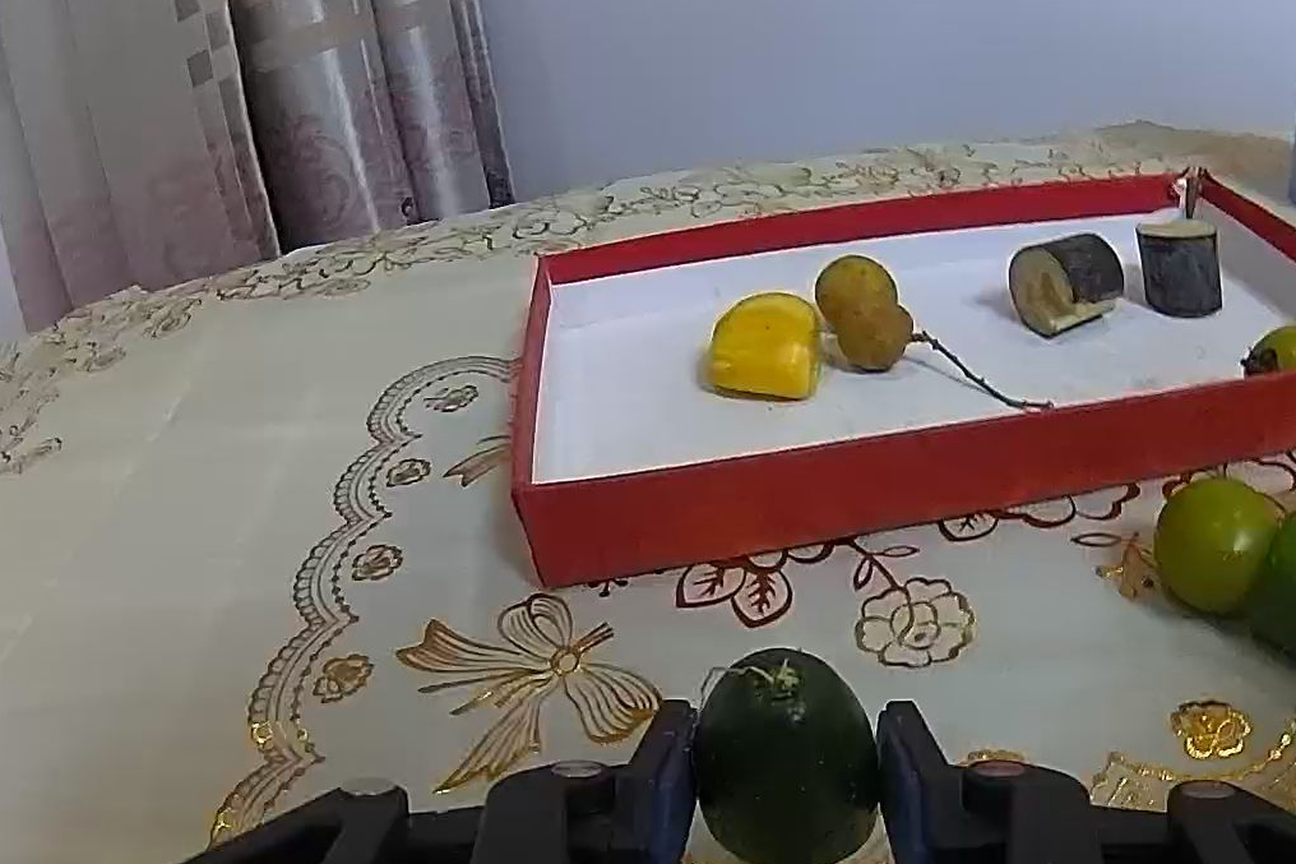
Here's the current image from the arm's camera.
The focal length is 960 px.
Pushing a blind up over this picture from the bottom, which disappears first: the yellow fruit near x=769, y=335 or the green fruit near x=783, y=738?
the green fruit
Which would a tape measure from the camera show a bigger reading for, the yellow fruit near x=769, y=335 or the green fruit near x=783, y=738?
the yellow fruit
